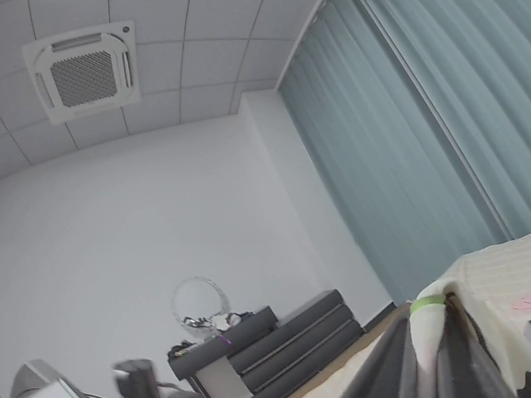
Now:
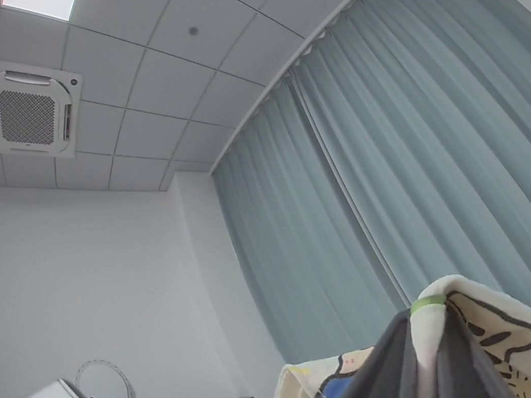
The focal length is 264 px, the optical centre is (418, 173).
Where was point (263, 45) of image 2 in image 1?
out of view
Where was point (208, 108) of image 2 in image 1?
[266, 24]
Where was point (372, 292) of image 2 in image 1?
[448, 183]
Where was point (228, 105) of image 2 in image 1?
[286, 18]
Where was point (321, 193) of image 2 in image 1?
[392, 90]
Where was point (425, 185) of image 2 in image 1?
[502, 72]
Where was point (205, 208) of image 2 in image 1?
[277, 122]
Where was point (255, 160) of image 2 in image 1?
[321, 68]
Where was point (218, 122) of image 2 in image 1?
[278, 37]
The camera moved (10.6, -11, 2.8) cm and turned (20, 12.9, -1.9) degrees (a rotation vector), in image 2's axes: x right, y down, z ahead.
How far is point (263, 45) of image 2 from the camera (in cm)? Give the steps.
Same point in image 1: out of view, so can't triangulate
Depth ~ 185.1 cm
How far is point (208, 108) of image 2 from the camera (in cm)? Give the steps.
Same point in image 1: (266, 24)
Lens distortion: too large to triangulate
Depth ~ 198.9 cm
